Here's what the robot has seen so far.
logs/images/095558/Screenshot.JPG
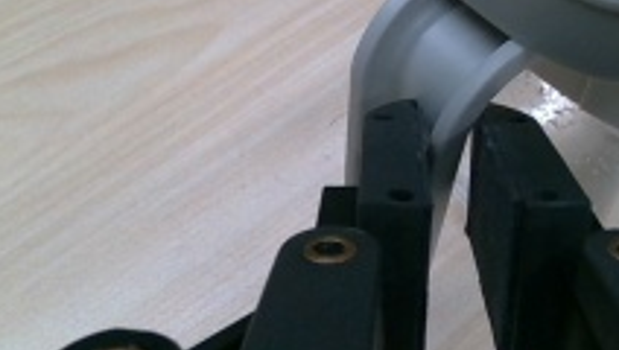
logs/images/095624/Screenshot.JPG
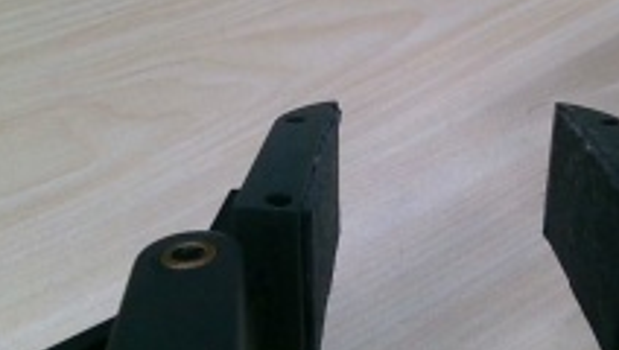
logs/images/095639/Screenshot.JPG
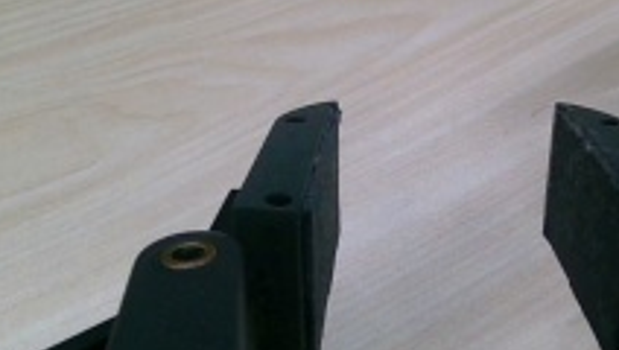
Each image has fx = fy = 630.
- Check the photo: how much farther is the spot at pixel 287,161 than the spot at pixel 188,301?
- Roughly 2.3 centimeters.
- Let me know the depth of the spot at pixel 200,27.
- It's roughly 23.6 centimeters from the lens.
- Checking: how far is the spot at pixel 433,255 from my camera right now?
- I'd say 17.9 centimeters.
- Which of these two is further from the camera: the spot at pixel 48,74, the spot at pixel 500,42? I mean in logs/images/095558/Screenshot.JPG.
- The spot at pixel 48,74.
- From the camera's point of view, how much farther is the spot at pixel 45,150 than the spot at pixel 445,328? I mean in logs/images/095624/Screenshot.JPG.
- Close to 4.0 centimeters.
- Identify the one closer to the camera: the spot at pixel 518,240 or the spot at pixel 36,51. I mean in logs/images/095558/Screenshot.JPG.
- Closer: the spot at pixel 518,240
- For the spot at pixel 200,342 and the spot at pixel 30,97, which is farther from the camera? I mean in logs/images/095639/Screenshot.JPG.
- I think the spot at pixel 30,97.
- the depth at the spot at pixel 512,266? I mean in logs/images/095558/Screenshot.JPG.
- Its depth is about 7.8 centimeters.
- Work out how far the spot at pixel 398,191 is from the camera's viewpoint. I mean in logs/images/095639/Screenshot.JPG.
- Around 19.2 centimeters.
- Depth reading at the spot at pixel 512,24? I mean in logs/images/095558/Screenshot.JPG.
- Roughly 7.8 centimeters from the viewpoint.
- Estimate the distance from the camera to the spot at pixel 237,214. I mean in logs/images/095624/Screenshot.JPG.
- 8.3 centimeters.
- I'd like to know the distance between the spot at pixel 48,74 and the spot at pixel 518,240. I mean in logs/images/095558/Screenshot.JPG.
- About 18.2 centimeters apart.
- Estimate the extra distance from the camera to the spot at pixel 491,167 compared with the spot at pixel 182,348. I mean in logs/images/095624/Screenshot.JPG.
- My estimate is 13.1 centimeters.
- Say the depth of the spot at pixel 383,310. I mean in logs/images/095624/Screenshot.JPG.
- Looks like 17.0 centimeters.
